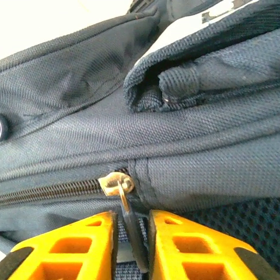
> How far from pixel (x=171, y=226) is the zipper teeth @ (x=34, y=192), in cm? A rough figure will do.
Approx. 7 cm.
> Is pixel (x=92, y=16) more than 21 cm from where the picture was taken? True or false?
True.
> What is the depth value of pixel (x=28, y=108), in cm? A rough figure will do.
Approx. 10 cm.
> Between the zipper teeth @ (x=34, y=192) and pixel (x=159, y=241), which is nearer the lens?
Pixel (x=159, y=241).
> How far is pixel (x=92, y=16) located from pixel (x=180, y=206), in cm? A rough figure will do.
Approx. 55 cm.
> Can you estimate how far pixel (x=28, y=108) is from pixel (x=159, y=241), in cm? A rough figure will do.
Approx. 7 cm.
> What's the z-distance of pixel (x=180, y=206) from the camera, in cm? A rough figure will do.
Approx. 9 cm.
